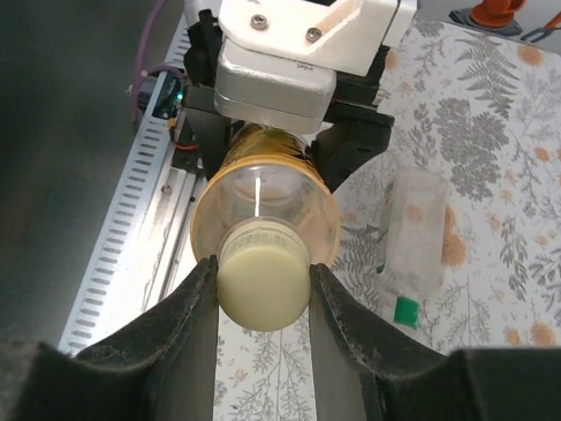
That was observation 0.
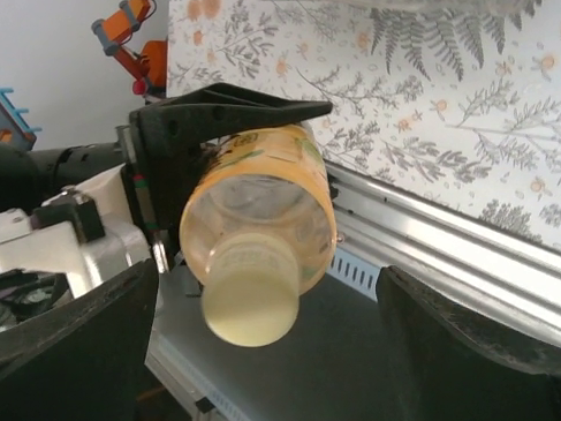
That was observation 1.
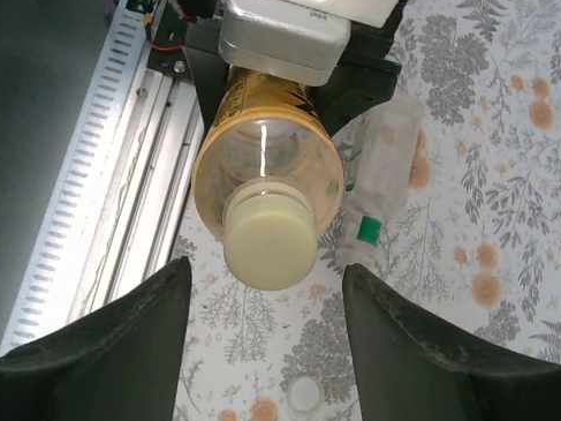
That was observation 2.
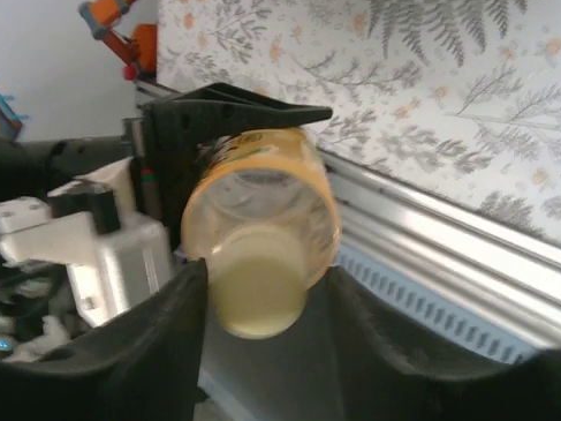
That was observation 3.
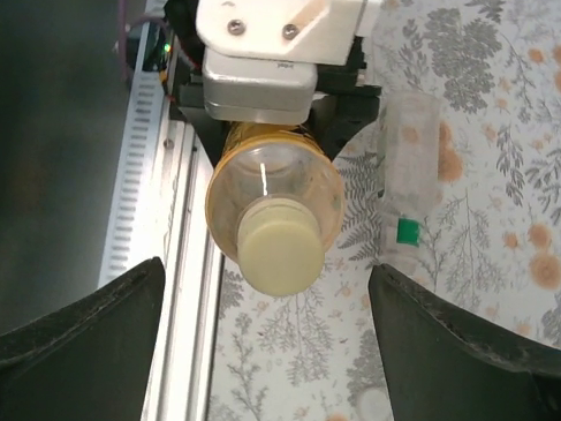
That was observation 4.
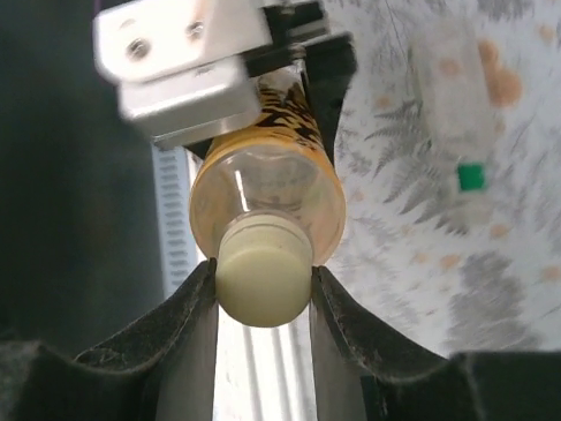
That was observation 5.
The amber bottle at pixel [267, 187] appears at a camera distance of 16.5 cm.
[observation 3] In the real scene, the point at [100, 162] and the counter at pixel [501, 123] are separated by 30.7 cm, point to point.
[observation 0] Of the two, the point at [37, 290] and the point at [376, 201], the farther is the point at [376, 201].
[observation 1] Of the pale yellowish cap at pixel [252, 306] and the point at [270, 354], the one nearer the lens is the pale yellowish cap at pixel [252, 306].
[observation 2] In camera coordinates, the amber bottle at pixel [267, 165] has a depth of 16.8 cm.
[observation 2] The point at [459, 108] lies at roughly 59.8 cm from the camera.
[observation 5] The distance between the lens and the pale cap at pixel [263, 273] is 13.2 cm.
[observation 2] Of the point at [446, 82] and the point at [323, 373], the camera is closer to the point at [323, 373].
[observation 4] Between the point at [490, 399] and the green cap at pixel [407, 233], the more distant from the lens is the green cap at pixel [407, 233].
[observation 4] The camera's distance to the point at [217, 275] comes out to 50.1 cm.
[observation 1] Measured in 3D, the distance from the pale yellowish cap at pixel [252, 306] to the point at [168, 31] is 65.4 cm.
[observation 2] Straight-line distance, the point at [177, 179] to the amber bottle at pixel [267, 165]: 34.1 cm.
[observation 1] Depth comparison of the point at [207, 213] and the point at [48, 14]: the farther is the point at [48, 14].
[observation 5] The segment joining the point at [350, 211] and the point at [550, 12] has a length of 30.5 cm.
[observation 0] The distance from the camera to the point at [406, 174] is 52.1 cm.
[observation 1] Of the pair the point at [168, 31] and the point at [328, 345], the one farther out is the point at [168, 31].
